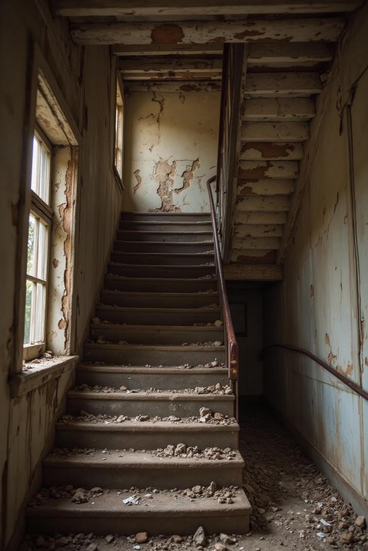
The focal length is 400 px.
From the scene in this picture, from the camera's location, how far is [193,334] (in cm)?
386

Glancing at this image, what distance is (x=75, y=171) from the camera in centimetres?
309

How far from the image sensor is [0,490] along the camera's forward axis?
1.94 metres

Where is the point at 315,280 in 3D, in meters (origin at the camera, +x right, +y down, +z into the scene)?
(1.20, 0.04, 3.66)

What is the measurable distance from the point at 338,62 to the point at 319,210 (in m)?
1.13

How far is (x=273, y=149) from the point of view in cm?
378

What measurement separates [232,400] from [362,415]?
928 millimetres

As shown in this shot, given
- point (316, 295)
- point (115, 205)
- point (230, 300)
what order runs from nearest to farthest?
point (316, 295)
point (115, 205)
point (230, 300)

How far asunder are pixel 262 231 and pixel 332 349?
1.84 m

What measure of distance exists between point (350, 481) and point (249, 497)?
0.70m

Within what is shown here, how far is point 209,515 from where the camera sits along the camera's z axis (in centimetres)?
238

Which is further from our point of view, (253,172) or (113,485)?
(253,172)

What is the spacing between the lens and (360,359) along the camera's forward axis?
8.52 ft

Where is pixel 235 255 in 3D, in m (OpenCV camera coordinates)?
(0.64, -0.25, 4.96)

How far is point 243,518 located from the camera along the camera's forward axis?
2414 millimetres

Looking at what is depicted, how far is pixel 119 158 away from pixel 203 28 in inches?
146

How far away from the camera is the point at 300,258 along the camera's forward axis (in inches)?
164

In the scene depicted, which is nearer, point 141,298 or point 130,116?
point 141,298

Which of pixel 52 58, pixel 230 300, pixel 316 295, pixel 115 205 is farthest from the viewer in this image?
pixel 230 300

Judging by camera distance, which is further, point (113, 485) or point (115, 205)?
point (115, 205)

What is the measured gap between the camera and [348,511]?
2613mm

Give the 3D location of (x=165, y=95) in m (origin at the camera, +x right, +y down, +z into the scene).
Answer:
(-0.31, -3.05, 6.79)

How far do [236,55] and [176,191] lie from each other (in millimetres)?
3706
